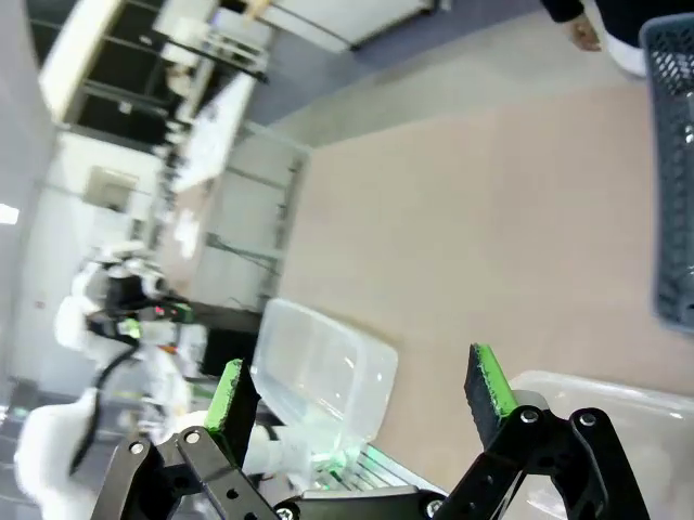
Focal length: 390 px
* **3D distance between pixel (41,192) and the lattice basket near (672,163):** 5419 mm.
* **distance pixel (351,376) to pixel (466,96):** 1443 mm.
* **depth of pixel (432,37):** 1879 mm.
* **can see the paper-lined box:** No.
